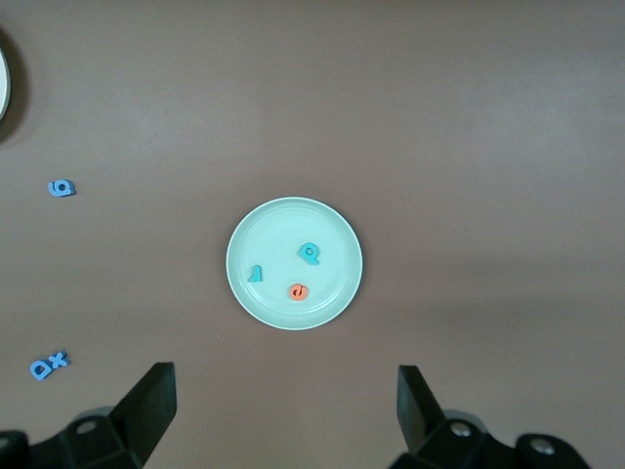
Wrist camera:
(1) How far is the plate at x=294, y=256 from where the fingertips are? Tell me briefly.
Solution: About 40.5 cm straight-line.
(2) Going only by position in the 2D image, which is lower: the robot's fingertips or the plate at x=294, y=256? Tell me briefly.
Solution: The robot's fingertips are lower in the 2D image.
